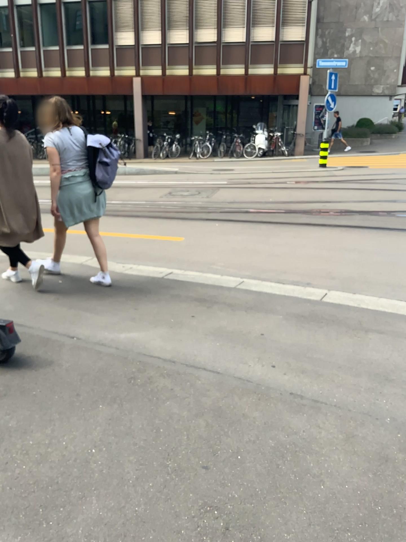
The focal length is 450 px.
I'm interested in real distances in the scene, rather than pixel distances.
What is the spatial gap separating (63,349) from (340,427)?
1802 mm

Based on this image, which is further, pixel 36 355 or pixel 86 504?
pixel 36 355

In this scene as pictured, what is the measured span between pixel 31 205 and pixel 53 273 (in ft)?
2.60

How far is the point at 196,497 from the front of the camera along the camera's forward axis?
5.98ft

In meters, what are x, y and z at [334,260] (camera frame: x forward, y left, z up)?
(4.76, -1.38, 0.05)

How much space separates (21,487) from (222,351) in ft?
4.80

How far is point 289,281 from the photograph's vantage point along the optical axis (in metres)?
4.36

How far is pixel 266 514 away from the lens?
174 cm

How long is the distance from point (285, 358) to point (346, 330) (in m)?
0.66

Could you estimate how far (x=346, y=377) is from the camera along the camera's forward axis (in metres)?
2.67

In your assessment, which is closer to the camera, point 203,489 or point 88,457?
point 203,489

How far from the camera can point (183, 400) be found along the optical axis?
2461 millimetres

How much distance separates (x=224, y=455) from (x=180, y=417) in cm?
35

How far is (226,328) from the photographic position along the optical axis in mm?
3348

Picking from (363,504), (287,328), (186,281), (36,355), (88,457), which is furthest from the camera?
(186,281)

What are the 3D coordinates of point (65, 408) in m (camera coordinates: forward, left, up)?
(2.38, 0.72, -0.75)

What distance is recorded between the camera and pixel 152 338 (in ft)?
10.4

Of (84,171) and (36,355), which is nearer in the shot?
(36,355)

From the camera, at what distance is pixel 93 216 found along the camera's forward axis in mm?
4133

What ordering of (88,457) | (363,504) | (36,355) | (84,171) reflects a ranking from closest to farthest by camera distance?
(363,504)
(88,457)
(36,355)
(84,171)

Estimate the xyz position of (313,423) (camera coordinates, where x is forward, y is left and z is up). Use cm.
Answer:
(225, -55, -78)

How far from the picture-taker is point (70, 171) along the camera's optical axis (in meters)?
3.96

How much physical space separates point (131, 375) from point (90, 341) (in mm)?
565
